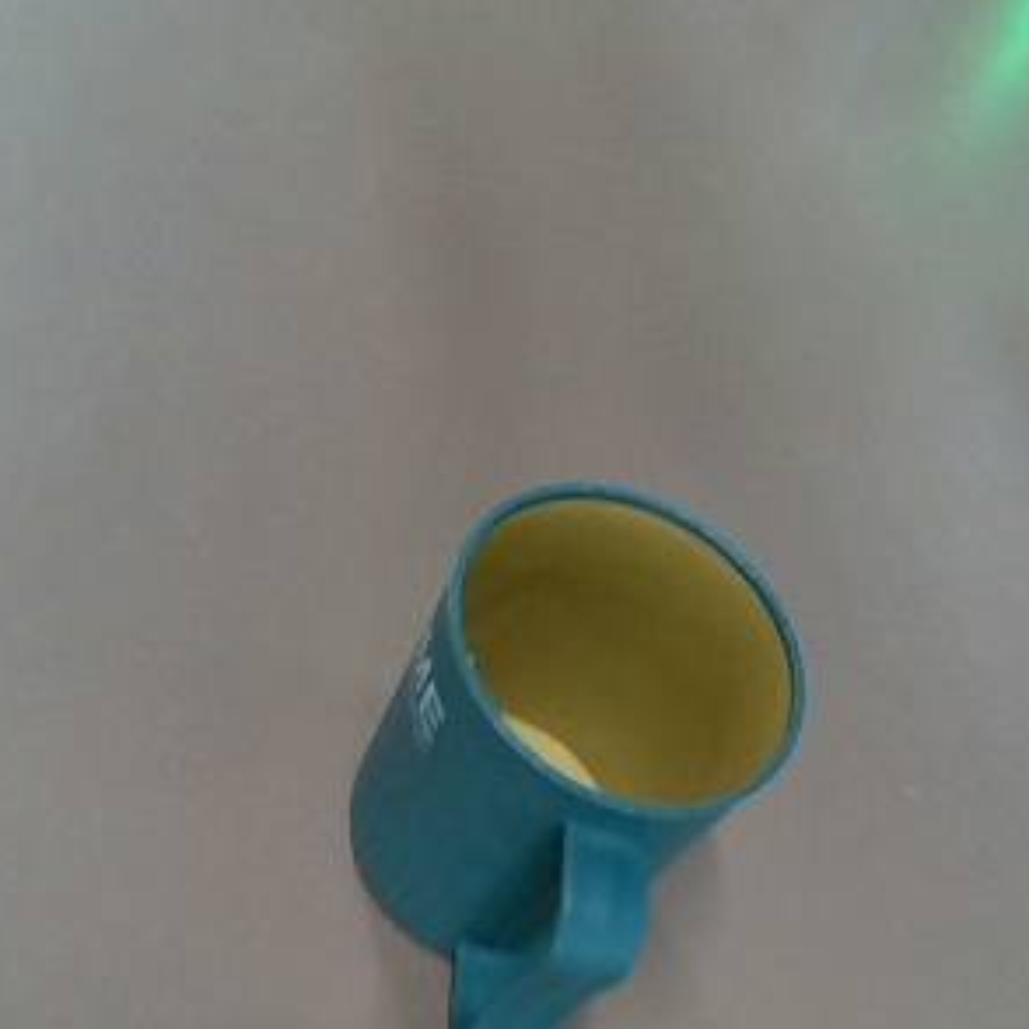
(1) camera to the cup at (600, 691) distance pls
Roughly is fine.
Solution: 34 centimeters, roughly.
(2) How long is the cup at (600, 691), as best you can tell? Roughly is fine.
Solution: 12 centimeters end to end.
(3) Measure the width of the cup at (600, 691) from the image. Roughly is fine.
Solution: Roughly 7 centimeters.
